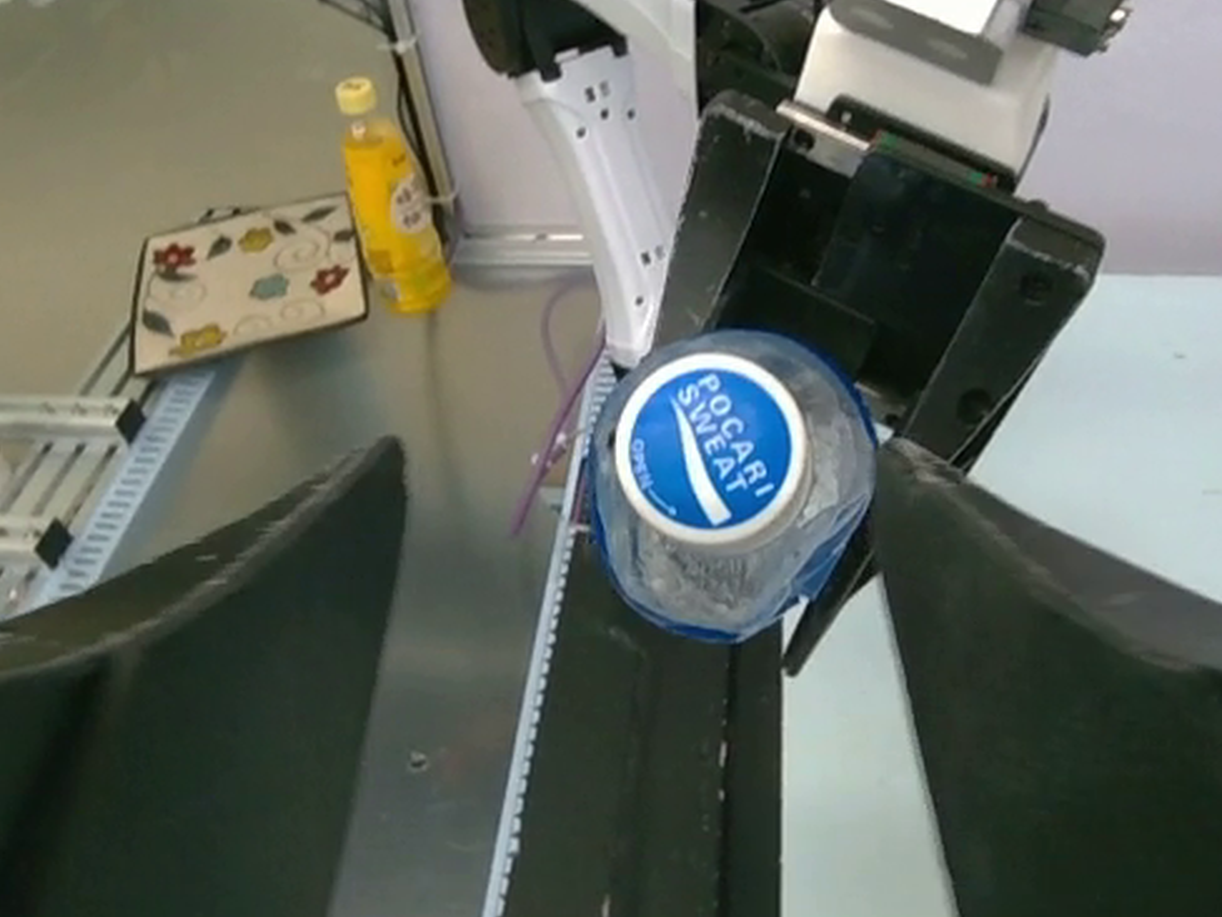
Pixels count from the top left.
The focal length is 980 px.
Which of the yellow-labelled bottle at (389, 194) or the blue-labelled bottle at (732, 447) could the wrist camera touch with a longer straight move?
the yellow-labelled bottle
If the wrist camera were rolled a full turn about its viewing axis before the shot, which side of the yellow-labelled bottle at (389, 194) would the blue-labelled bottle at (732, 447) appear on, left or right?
right
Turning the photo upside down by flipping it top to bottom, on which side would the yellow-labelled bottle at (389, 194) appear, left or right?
left
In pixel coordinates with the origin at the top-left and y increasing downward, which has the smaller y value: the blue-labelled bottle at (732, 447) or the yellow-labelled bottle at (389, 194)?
the yellow-labelled bottle
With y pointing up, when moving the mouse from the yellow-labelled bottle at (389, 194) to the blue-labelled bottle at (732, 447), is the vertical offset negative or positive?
negative
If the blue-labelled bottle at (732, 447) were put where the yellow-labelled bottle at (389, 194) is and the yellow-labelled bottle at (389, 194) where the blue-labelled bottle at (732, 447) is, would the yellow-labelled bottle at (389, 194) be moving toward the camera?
yes
